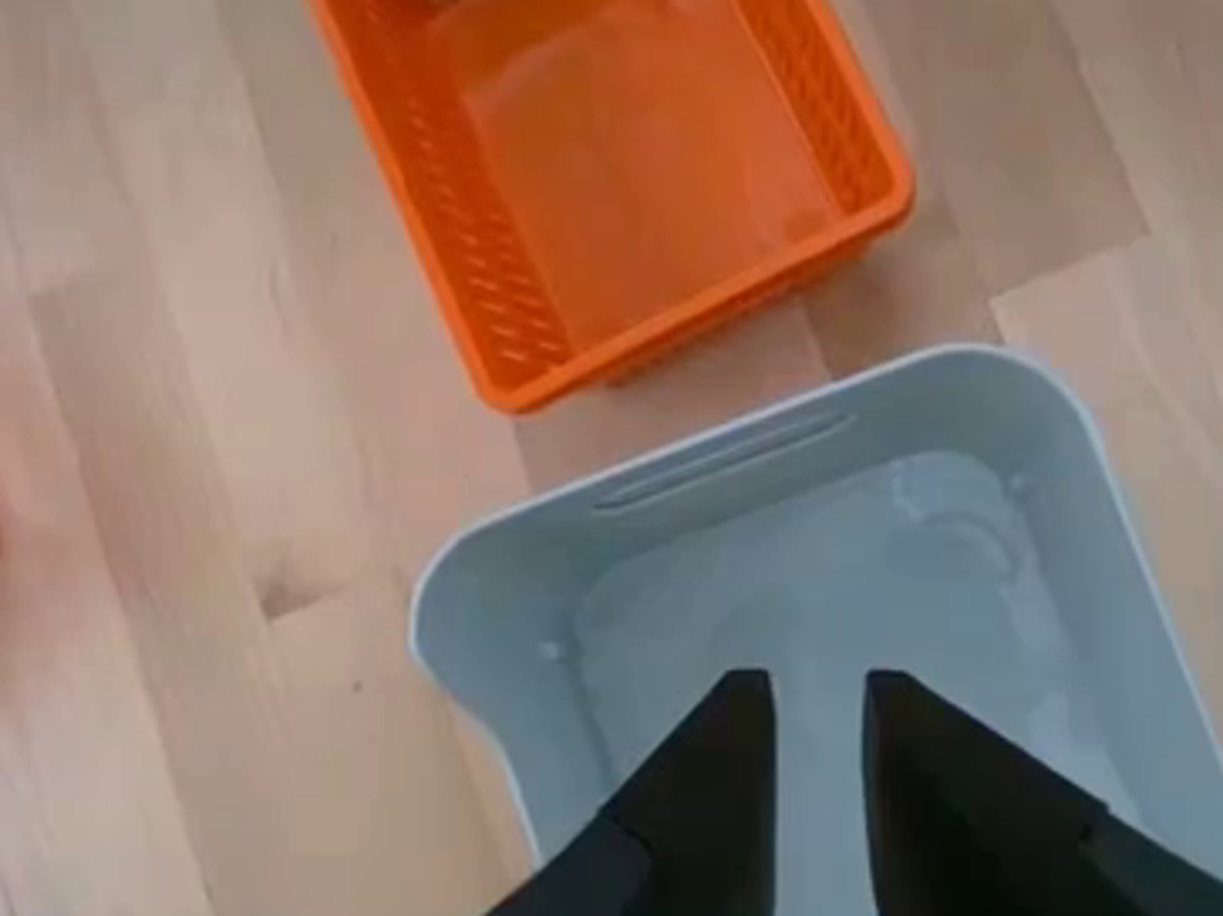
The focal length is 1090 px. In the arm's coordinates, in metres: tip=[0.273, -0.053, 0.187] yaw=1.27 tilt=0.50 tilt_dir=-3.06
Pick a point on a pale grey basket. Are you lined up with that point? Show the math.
Pale grey basket: pixel (830, 611)
Spot straight below the gripper: (914, 683)
Gap right in the image ≈ -0.022 m
Gap up in the image ≈ 0.019 m
Image right, in the arm's axes = (cos(yaw), sin(yaw)) = (cos(1.27), sin(1.27)) = (0.296, 0.955)
Image up, in the arm's axes = (-sin(yaw), cos(yaw)) = (-0.955, 0.296)
Move = gap right * image right + gap up * image up = -0.022 * (0.296, 0.955) + 0.019 * (-0.955, 0.296) = (-0.025, -0.015) m
Goal = tip + move = (0.273, -0.053) + (-0.025, -0.015) = (0.248, -0.068) m
Length of the move = sqrt((-0.025)^2 + (-0.015)^2) = 0.029 m
Lined up (within 0.02 m)? 0.029 >= 0.02, so no
